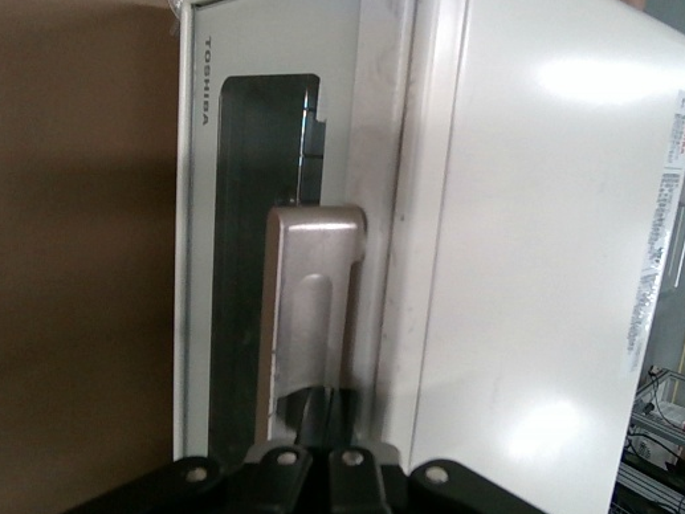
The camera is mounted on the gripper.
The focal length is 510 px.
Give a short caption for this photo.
Gripper at a white Toshiba appliance's handle
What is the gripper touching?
The gripper's fingers are at the silver handle on the appliance's front.
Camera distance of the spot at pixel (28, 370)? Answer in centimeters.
around 28.9 centimetres
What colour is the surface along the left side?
Plain brown
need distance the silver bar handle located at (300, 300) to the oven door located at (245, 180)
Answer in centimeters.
around 9.5 centimetres
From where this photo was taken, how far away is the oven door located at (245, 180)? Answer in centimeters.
around 22.5 centimetres
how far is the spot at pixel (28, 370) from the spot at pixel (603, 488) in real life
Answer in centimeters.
around 32.7 centimetres
